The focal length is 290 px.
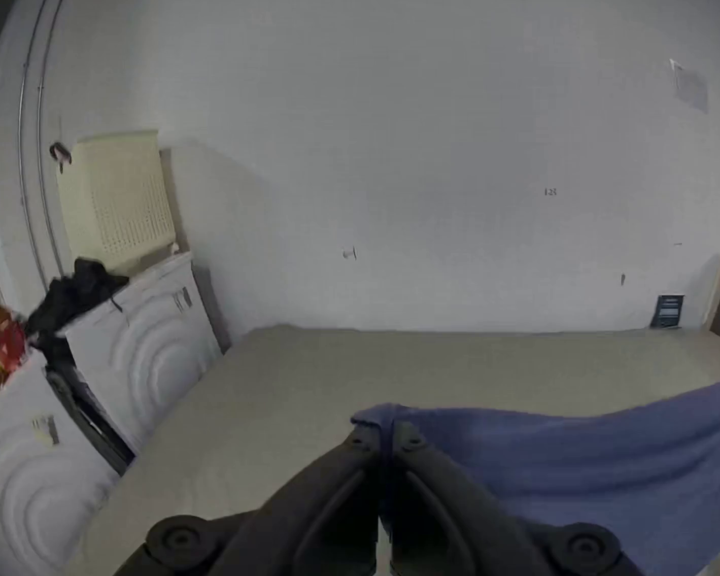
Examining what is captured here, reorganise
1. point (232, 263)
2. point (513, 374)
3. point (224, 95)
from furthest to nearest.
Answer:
1. point (232, 263)
2. point (224, 95)
3. point (513, 374)

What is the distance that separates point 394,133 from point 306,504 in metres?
0.877

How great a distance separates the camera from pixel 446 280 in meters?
0.903

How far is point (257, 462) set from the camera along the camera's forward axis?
53.3 cm

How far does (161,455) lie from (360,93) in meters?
1.127

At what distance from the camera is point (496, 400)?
610 mm

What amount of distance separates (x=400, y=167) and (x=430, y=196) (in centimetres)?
12.3

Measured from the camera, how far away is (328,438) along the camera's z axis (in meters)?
0.584

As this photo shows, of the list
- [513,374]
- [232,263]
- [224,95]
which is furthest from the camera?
[232,263]

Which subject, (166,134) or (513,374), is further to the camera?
(166,134)

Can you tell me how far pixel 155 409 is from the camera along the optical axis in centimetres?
72.3

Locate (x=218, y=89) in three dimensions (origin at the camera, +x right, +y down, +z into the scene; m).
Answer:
(-0.518, -0.711, 0.798)

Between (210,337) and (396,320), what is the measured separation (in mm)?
736

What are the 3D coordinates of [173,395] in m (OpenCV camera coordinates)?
(-0.650, 0.354, 0.815)

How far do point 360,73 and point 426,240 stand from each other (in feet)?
1.833

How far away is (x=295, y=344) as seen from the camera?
962 mm

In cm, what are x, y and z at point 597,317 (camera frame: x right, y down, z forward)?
(86.8, 9.6, 80.9)

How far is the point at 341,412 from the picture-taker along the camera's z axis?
65.6cm

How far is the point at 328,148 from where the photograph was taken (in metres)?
0.825

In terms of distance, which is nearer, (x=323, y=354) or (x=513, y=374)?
(x=513, y=374)

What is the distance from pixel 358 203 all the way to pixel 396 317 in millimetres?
410

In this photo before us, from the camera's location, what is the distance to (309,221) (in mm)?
933
